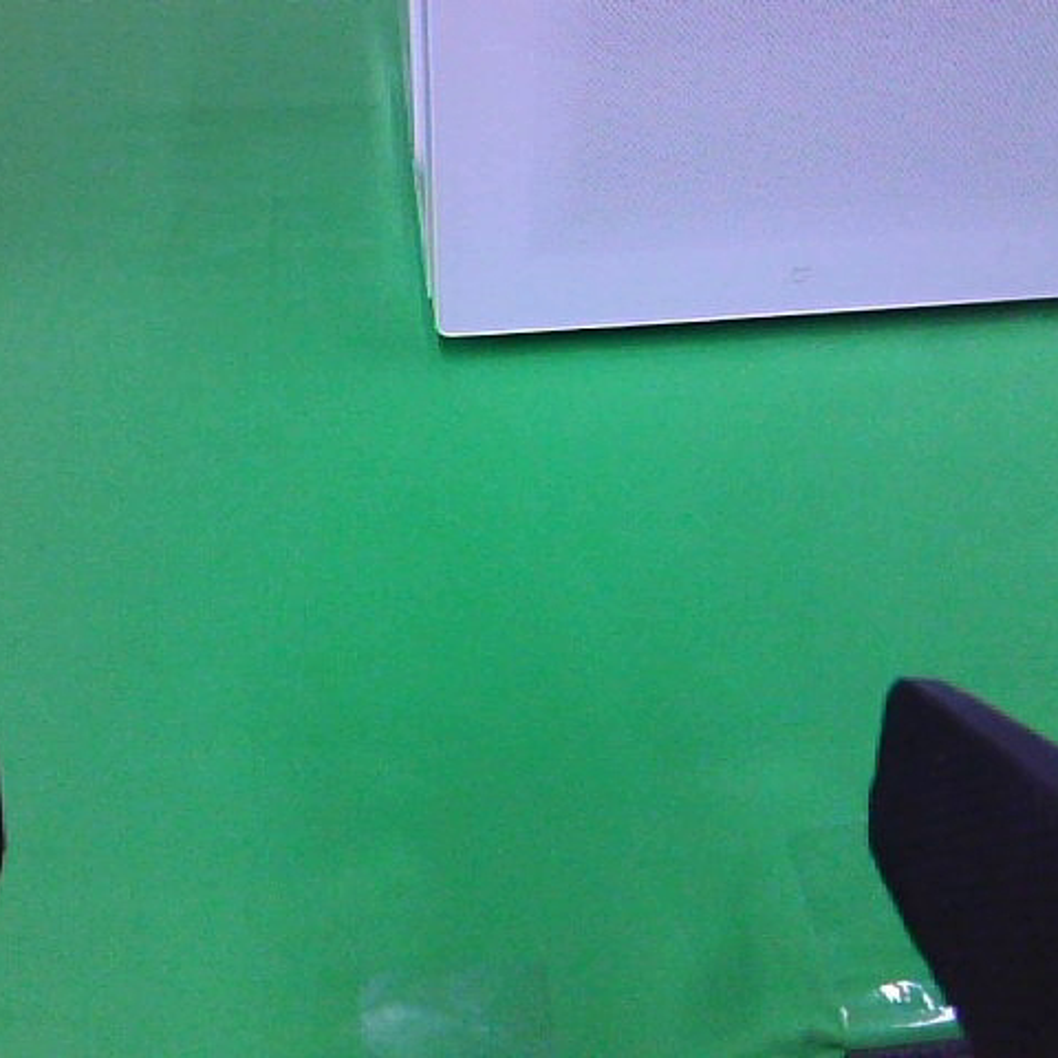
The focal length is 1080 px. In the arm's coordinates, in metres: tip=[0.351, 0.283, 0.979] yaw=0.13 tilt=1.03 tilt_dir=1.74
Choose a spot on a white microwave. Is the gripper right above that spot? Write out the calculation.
White microwave: pixel (776, 155)
Going straight down, the gripper lands: below the image
Gap right in the image ≈ 0.136 m
Gap up in the image ≈ 0.346 m
Image right, in the arm's axes = (cos(yaw), sin(yaw)) = (cos(0.13), sin(0.13)) = (0.992, 0.130)
Image up, in the arm's axes = (-sin(yaw), cos(yaw)) = (-0.130, 0.992)
Move = gap right × image right + gap up × image up = 0.136 × (0.992, 0.130) + 0.346 × (-0.130, 0.992) = (0.090, 0.361) m
Target = tip + move = (0.351, 0.283) + (0.090, 0.361) = (0.441, 0.644) m
Length of the move = √(0.090² + 0.361²) = 0.372 m
Lined up (within 0.02 m)? 0.372 ≥ 0.02, so no
